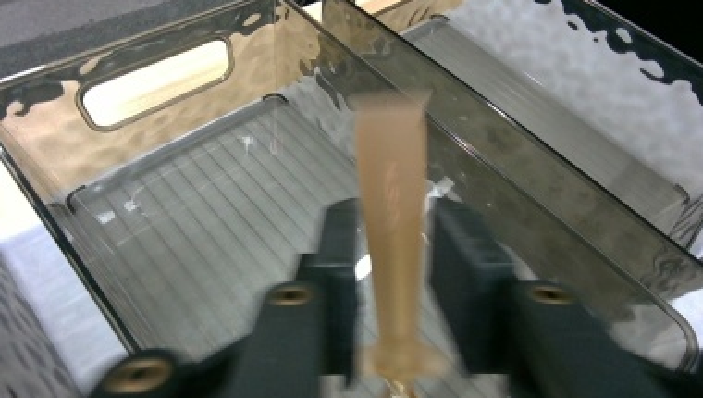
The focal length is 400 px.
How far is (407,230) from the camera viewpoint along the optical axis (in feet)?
0.276

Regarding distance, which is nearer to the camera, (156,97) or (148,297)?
(148,297)

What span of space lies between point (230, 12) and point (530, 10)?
22.7cm

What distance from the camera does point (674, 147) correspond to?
280 mm

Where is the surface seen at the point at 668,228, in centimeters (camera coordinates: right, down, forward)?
(21.5, 2.0, 26.4)

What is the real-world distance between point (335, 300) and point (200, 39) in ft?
0.669

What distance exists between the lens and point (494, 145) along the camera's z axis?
210mm

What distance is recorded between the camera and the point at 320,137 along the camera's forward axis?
27.4cm

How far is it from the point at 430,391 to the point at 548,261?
8.4cm

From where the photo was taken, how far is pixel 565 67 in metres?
0.311

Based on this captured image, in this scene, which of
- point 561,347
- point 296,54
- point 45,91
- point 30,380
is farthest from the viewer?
point 296,54

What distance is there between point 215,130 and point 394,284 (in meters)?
0.215

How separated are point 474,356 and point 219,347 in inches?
5.96

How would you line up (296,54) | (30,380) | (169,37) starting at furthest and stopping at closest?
(296,54) > (169,37) > (30,380)

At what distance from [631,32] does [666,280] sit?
7.04 inches

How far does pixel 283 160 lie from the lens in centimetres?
26.0

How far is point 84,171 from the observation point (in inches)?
8.88

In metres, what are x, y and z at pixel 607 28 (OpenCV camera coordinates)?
(0.179, -0.119, 0.275)

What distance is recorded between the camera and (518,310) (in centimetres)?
6.5

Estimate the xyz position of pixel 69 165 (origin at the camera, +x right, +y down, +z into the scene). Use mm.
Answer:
(-150, -18, 217)

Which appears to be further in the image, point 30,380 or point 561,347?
point 30,380

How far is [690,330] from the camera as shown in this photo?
0.457 feet

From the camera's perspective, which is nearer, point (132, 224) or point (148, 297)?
point (148, 297)
